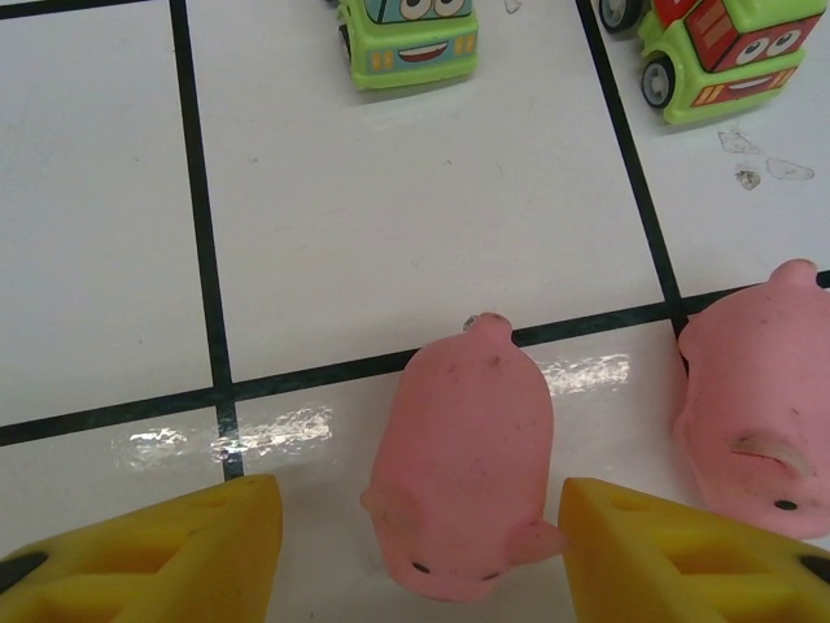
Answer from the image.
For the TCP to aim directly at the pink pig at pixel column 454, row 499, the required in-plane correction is 0.01 meters to the right and 0.01 meters up.
